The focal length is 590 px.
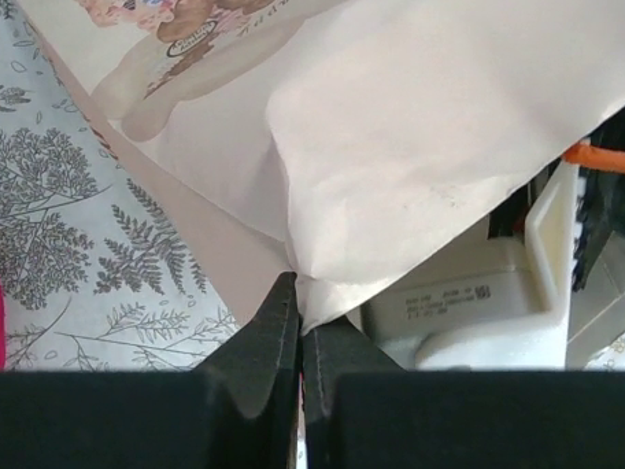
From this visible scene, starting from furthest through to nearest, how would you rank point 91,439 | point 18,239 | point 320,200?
point 18,239
point 320,200
point 91,439

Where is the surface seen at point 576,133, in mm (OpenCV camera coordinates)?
(59, -23, 130)

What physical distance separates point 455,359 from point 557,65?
0.071 meters

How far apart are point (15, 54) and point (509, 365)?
33.1cm

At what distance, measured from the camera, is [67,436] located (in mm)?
33

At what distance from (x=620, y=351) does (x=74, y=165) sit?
1.321 feet

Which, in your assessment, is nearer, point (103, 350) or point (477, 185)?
point (477, 185)

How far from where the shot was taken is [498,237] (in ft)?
0.456

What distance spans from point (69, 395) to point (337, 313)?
8.3 centimetres

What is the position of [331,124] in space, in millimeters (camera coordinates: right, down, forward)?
(4, -25, 130)

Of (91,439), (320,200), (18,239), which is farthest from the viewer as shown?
(18,239)

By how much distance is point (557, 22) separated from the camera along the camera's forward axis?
0.437 ft

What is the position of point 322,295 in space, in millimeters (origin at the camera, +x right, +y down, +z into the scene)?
(2, 12, 118)

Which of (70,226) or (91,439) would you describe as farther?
(70,226)

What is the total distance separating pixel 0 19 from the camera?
338 millimetres

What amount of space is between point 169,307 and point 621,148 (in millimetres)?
281

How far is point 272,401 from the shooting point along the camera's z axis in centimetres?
7.2

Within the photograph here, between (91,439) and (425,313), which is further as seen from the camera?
(425,313)

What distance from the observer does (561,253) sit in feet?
0.449

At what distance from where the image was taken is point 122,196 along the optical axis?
35.8cm

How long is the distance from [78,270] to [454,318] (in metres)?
0.279

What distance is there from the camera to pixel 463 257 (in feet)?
0.458

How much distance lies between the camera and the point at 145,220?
0.362 meters
